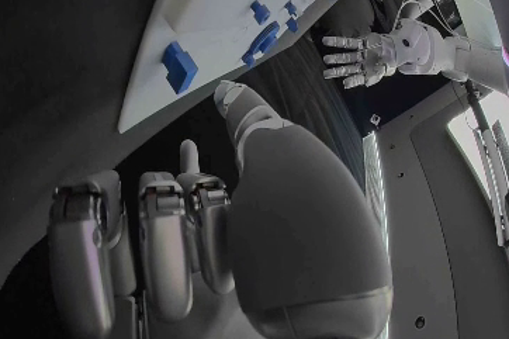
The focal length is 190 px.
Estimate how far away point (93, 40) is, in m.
0.065
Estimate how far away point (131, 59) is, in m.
0.100
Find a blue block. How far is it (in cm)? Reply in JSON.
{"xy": [182, 69], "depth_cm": 11.0}
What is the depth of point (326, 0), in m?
0.515
